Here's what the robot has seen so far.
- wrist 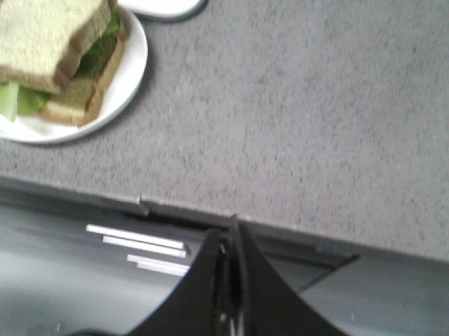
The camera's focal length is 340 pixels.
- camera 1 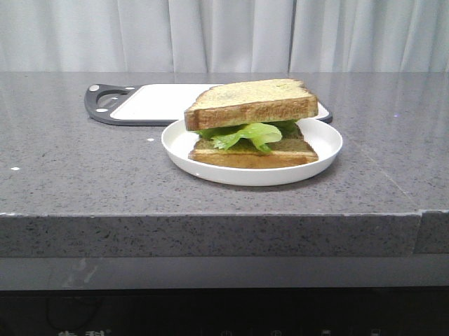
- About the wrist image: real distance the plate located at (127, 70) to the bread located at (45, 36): 8 cm
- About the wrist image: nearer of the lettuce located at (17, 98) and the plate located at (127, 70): the lettuce
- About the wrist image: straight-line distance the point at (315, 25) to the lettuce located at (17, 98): 31 cm
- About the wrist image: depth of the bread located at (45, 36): 29 cm
